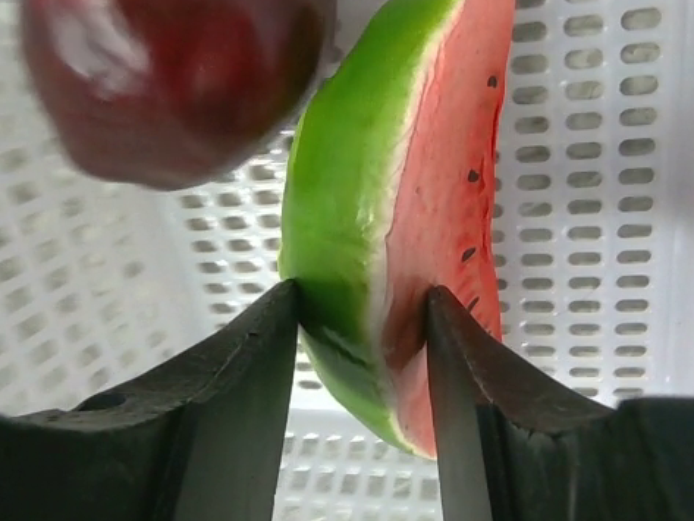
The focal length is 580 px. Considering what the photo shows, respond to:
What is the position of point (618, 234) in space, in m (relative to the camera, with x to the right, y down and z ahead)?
(0.091, -0.009, 0.187)

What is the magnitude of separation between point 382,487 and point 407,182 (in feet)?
0.48

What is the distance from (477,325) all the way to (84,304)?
152mm

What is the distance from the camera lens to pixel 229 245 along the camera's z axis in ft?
0.75

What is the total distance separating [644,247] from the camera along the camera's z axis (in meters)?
0.19

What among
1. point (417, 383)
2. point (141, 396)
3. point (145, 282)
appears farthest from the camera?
point (145, 282)

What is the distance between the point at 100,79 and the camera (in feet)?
0.41

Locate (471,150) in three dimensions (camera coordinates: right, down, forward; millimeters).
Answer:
(33, -29, 148)

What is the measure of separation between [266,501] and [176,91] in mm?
87

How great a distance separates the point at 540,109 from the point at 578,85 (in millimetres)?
13

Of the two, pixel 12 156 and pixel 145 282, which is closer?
pixel 12 156

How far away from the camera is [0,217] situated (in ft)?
0.59

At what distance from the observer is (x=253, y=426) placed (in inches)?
3.94

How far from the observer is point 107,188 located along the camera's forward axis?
0.21 metres

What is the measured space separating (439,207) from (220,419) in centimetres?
7.8

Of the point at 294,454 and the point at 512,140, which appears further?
the point at 294,454

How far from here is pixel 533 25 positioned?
165mm

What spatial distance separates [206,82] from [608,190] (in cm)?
12.9

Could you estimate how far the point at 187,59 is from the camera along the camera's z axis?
12.4 centimetres

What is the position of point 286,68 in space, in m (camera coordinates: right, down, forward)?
(-0.014, -0.046, 0.135)

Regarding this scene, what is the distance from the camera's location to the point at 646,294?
194 mm

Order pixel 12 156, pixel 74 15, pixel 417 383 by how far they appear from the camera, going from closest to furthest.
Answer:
pixel 74 15 → pixel 417 383 → pixel 12 156

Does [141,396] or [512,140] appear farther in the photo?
[512,140]
